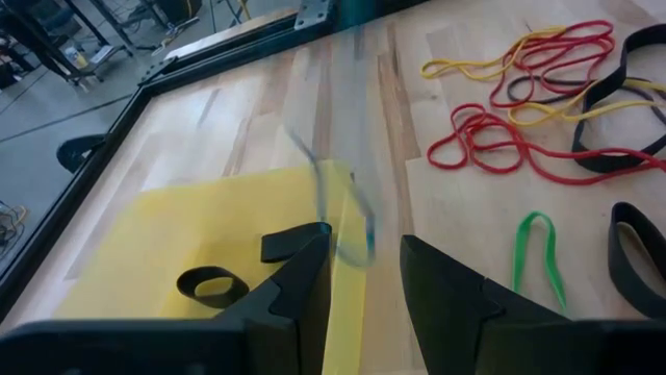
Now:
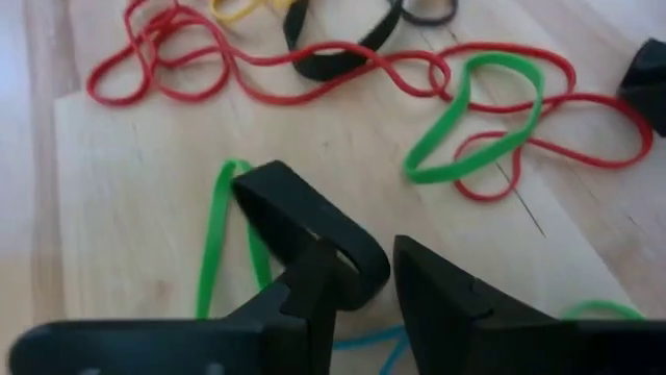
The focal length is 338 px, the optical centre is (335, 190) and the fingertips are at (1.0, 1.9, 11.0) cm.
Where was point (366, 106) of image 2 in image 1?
[639, 193]
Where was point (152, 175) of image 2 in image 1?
[472, 212]
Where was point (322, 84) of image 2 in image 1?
[600, 174]
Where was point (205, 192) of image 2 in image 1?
[511, 229]
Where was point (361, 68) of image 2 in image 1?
[637, 167]
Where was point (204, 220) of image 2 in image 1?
[510, 245]
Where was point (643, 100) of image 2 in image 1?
out of view
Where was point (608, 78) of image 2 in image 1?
out of view
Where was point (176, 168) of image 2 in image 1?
[489, 211]
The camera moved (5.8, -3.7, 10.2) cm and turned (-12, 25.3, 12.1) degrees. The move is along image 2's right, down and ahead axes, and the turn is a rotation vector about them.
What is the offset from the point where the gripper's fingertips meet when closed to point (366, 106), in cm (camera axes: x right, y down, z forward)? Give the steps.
In image 1: (639, 193)
Lens distortion: small
Without the rotation = (639, 193) rotated by (12, -25.3, -12.1) degrees = (431, 90)
Shift in x = 431 − 366 = 65 px
Pixels from centre = 431 − 335 = 96 px
Depth = (focal length × move right − pixels from centre × move ahead) ÷ shift = (338 × 5.8 − 96 × 10.2) ÷ 65 = (1960.4 − 979.2) ÷ 65 = 981.2 ÷ 65 = 15.1 cm
Right of the camera = (x − centre x) × depth ÷ focal length = (366 − 335) × 15.1 ÷ 338 = 1.4 cm
Down from the camera = (y − centre y) × depth ÷ focal length = (106 − 190) × 15.1 ÷ 338 = -3.8 cm
Offset = (right, down, depth) − fingertips = (1.4, -3.8, 15.1) − (1.0, 1.9, 11.0) = (0.4, -5.7, 4.1) cm
Between the fingers? no
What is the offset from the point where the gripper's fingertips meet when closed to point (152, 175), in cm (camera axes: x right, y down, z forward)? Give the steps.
In image 1: (472, 212)
Lens distortion: small
Without the rotation = (472, 212) rotated by (12, -25.3, -12.1) degrees = (311, 129)
Shift in x = 311 − 152 = 159 px
Pixels from centre = 311 − 335 = -24 px
Depth = (focal length × move right − pixels from centre × move ahead) ÷ shift = (338 × 5.8 − (-24) × 10.2) ÷ 159 = (1960.4 − (-244.8)) ÷ 159 = 2205.2 ÷ 159 = 13.9 cm
Right of the camera = (x − centre x) × depth ÷ focal length = (152 − 335) × 13.9 ÷ 338 = -7.5 cm
Down from the camera = (y − centre y) × depth ÷ focal length = (175 − 190) × 13.9 ÷ 338 = -0.6 cm
Offset = (right, down, depth) − fingertips = (-7.5, -0.6, 13.9) − (1.0, 1.9, 11.0) = (-8.5, -2.5, 2.9) cm
Between the fingers? no
